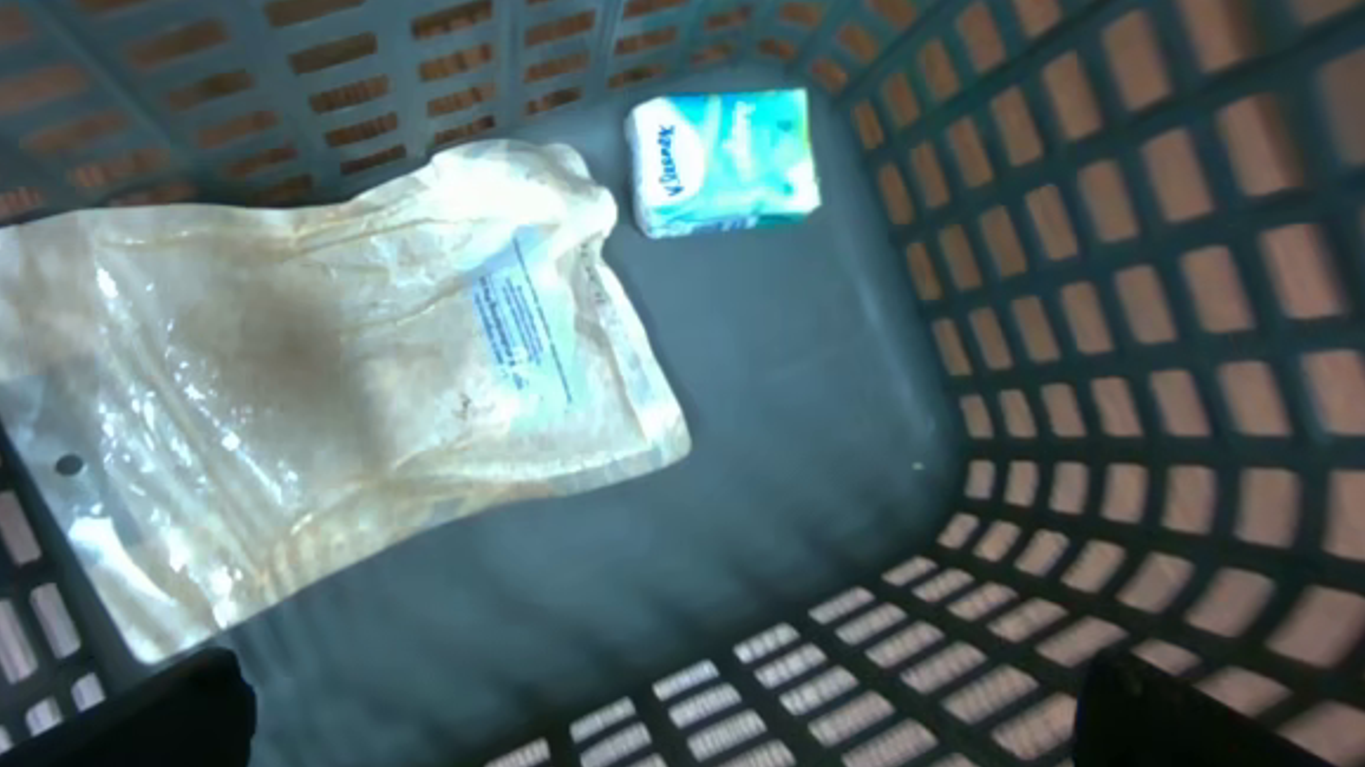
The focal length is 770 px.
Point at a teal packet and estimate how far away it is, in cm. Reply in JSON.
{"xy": [721, 147], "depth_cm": 31.0}
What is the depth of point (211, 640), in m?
0.29
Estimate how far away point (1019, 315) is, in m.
0.29
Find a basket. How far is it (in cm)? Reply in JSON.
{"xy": [1019, 371], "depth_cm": 29.7}
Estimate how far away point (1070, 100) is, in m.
0.23
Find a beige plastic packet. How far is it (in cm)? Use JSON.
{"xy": [289, 383], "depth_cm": 27.3}
